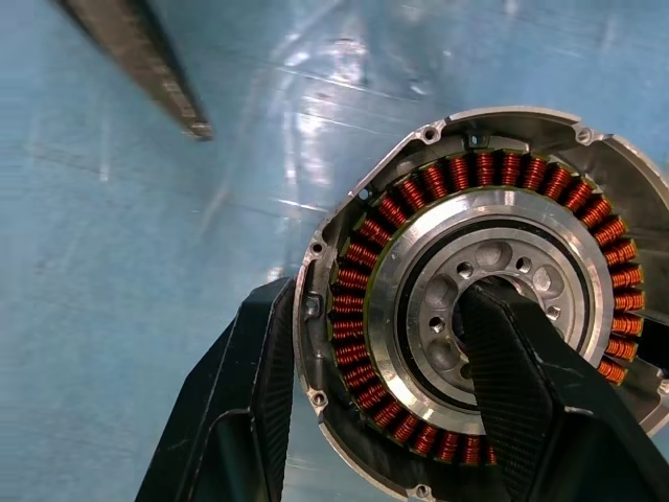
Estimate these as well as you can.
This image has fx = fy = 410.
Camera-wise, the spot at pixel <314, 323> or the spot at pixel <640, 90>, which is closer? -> It's the spot at pixel <314, 323>.
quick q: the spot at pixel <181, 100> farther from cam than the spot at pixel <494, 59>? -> no
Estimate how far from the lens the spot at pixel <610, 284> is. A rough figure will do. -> About 10 centimeters.
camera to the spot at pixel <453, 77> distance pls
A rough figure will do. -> Maybe 13 centimeters.
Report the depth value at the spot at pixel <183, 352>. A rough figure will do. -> The camera is 13 centimeters from the spot at pixel <183, 352>.
